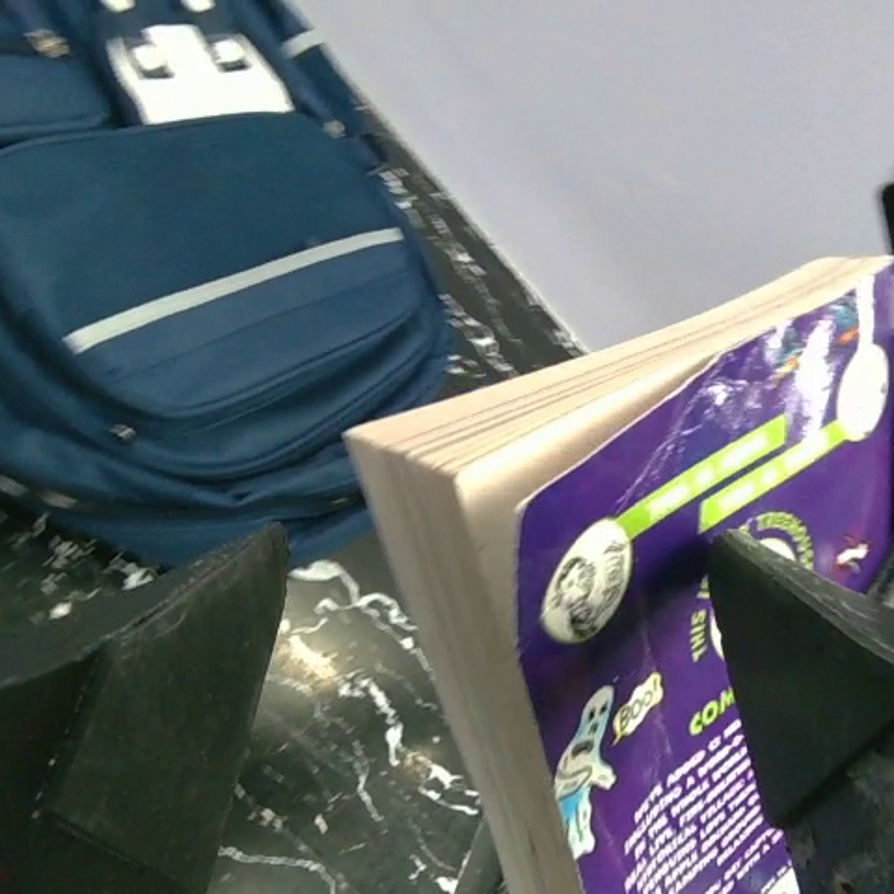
> How far off are the gripper fingertips from the book at x=548, y=503 in inches?
1.4 in
